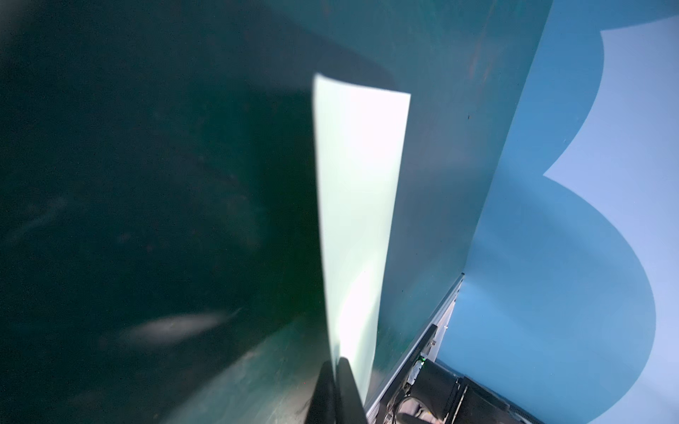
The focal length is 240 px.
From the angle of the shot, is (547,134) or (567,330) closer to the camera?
(547,134)

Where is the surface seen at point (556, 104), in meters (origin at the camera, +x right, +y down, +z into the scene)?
(0.372, -0.190, 0.401)

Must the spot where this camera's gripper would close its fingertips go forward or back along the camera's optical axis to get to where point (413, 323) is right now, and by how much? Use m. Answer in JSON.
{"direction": "forward", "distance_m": 0.233}

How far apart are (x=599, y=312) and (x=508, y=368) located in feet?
0.73

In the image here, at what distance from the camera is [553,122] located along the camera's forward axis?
0.41 metres

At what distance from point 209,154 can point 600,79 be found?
571 millimetres

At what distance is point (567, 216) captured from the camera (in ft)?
1.42

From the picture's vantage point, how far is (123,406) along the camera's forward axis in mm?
64

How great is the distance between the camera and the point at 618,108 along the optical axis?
1.201 feet

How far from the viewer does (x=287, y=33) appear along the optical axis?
2.54 inches

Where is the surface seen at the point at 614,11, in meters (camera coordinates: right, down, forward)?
(0.399, -0.287, 0.343)

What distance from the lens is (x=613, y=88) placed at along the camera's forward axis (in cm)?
36.3

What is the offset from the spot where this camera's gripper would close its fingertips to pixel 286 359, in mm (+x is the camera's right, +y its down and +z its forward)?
(-23, 9, 19)

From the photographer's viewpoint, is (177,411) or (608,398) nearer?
(177,411)

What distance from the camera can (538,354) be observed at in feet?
1.71

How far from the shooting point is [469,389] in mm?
325

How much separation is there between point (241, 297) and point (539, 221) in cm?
56.7

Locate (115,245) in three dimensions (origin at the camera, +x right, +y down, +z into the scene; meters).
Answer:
(-0.048, 0.004, 0.051)

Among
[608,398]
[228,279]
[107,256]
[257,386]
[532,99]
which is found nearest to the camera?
[107,256]

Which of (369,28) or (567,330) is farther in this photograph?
(567,330)

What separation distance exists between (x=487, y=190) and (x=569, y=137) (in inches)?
5.50

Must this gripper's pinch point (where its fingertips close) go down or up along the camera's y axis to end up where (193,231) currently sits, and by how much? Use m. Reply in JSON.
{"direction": "up", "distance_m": 0.049}

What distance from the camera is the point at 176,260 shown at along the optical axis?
0.06 meters

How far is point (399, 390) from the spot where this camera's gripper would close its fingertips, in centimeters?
31.5

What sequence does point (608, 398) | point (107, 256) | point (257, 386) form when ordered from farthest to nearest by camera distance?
point (608, 398) → point (257, 386) → point (107, 256)

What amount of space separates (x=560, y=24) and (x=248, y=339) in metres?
0.58

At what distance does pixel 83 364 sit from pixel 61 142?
0.152 ft
